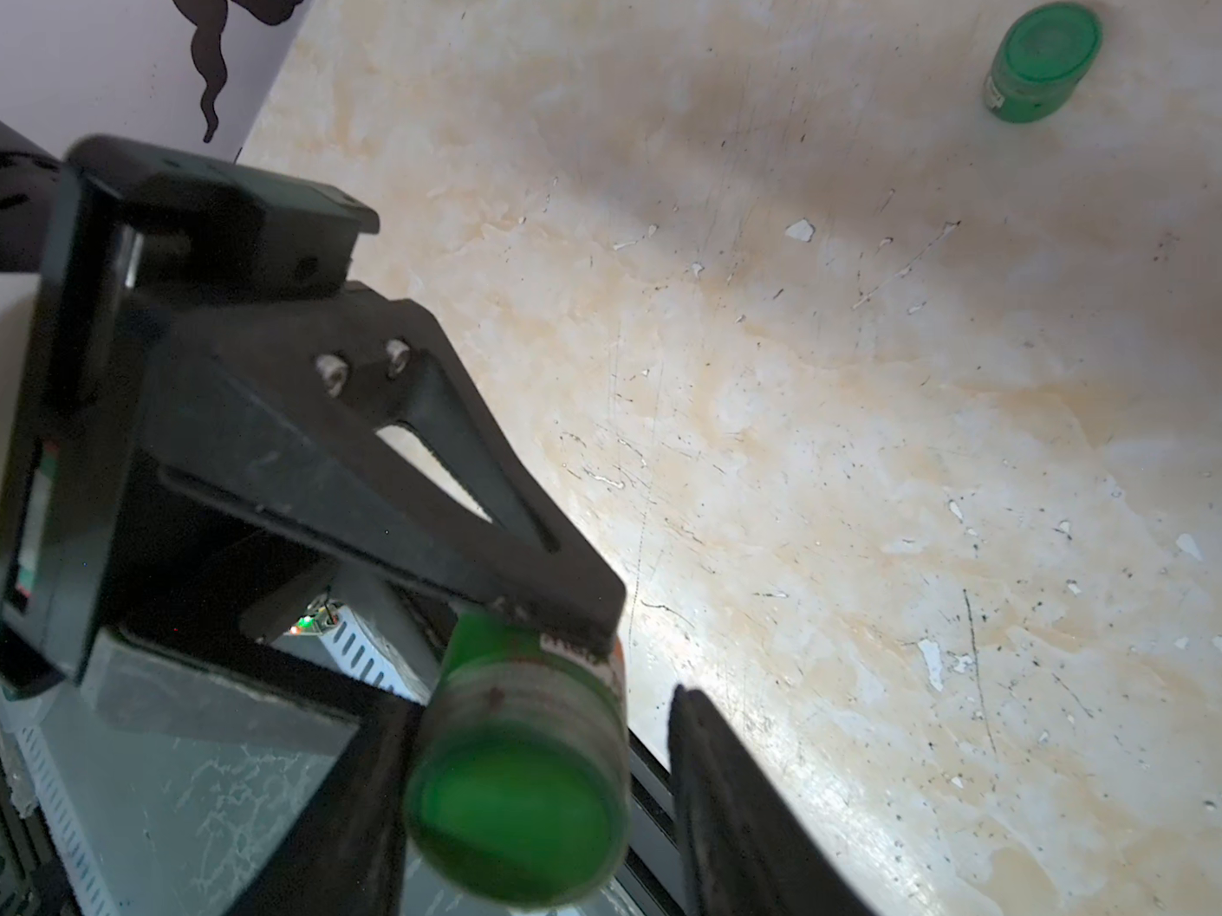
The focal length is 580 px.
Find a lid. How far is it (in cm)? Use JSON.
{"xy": [1053, 43], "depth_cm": 24.0}
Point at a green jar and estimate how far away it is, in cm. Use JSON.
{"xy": [516, 798], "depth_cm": 8.1}
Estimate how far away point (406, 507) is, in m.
0.088
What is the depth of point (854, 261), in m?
0.298
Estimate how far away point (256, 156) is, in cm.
51.3
